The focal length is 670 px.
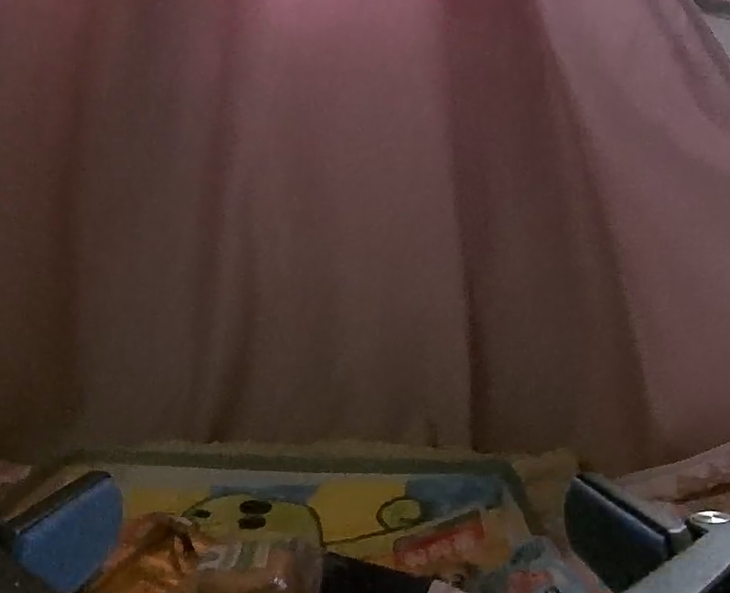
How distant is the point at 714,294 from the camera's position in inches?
16.74

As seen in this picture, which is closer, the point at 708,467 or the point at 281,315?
the point at 708,467

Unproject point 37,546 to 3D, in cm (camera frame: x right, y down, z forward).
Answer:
(-5.0, 3.8, 9.2)

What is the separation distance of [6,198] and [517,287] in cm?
47.1

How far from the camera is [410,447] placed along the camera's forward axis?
0.62 meters

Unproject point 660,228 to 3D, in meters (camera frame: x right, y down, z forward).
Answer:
(0.204, -0.048, 0.440)

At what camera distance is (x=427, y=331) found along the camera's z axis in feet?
1.97

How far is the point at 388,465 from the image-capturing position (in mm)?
514

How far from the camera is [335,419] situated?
2.072 ft

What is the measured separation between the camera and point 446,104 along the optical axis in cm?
56.4

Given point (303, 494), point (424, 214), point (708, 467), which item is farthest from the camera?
point (424, 214)

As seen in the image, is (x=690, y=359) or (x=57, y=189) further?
(x=57, y=189)

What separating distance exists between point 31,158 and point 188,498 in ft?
1.11

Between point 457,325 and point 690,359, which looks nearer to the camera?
point 690,359

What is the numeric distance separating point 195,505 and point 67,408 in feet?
0.77

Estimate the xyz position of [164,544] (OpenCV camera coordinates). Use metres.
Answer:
(-0.110, 0.136, 0.348)

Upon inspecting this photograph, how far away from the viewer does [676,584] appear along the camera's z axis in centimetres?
7.1

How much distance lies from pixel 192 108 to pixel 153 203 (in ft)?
0.32

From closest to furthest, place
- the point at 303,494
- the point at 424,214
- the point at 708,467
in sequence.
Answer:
the point at 708,467
the point at 303,494
the point at 424,214

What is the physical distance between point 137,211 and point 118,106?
106 millimetres

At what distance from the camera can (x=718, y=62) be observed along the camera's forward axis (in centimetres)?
41.7

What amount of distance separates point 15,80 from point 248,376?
0.35 meters

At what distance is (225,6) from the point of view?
1.982 ft
